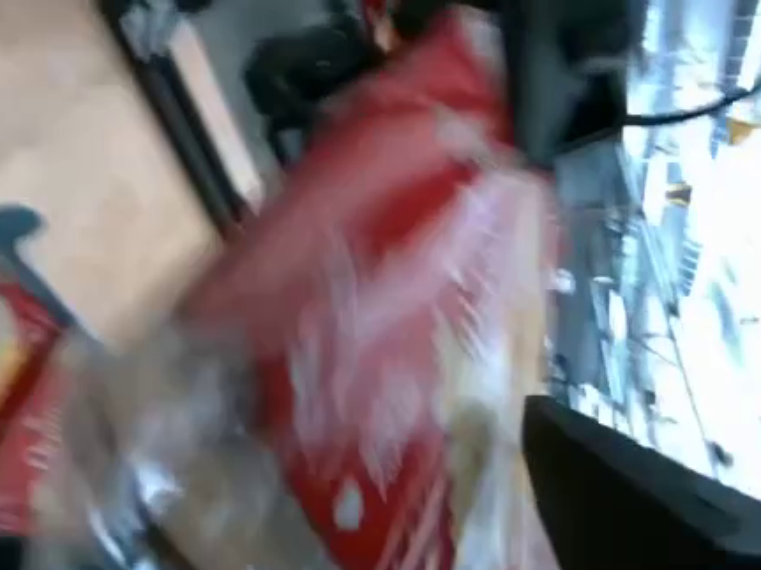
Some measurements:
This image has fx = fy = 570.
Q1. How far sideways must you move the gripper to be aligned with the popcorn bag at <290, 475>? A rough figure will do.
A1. Left by 0.02 m.

